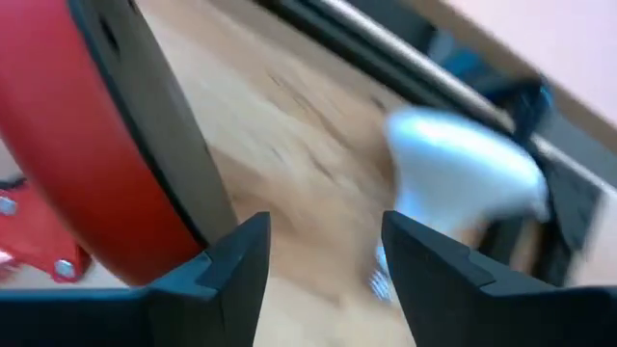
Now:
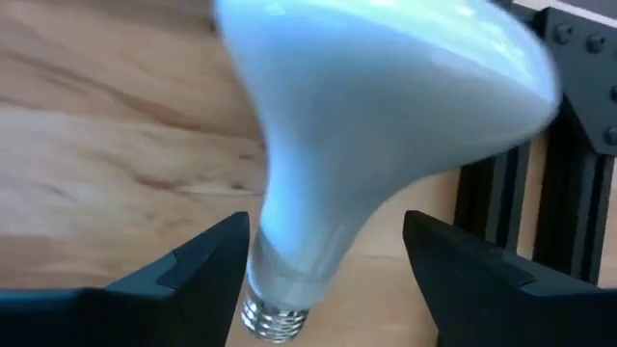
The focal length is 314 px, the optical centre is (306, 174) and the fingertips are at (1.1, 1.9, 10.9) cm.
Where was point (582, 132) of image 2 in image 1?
[559, 230]
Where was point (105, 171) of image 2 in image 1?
[302, 152]
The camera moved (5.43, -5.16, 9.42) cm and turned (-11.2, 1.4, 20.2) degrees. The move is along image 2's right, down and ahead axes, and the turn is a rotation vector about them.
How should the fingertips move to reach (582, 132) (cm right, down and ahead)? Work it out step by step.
Same point in image 1: (559, 230)
Lens distortion: small
With the camera's turn undone = (559, 230) rotated by (11.2, -1.4, -20.2) degrees = (543, 80)
Parallax in y = 80 - 132 = -52 px
Pixels from centre = 80 - 174 = -94 px
Depth = (focal length · move down - pixels from centre · move ahead) / parallax = (314 · (-5.16) - (-94) · 9.42) / (-52) = (-1620.24 - (-885.48)) / (-52) = -734.76 / (-52) = 14.1 cm
Right of the camera ≈ 12.6 cm
Down from the camera ≈ -1.9 cm
From the fingertips = (right, down, depth) - fingertips = (12.6, -1.9, 14.1) - (1.1, 1.9, 10.9) = (11.5, -3.8, 3.2) cm
Between the fingers? no
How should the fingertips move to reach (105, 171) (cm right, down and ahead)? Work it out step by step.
Same point in image 1: (302, 152)
Lens distortion: small
With the camera's turn undone = (302, 152) rotated by (11.2, -1.4, -20.2) degrees = (276, 94)
Parallax in x = 276 - 105 = 171 px
Pixels from centre = 276 - 306 = -30 px
Depth = (focal length · move right - pixels from centre · move ahead) / parallax = (314 · 5.43 - (-30) · 9.42) / 171 = (1705.02 - (-282.6)) / 171 = 1987.62 / 171 = 11.6 cm
Right of the camera = (x - centre x) · depth / focal length = (105 - 306) · 11.6 / 314 = -7.4 cm
Down from the camera = (y - centre y) · depth / focal length = (171 - 174) · 11.6 / 314 = -0.1 cm
From the fingertips = (right, down, depth) - fingertips = (-7.4, -0.1, 11.6) - (1.1, 1.9, 10.9) = (-8.5, -2.0, 0.7) cm
Between the fingers? no
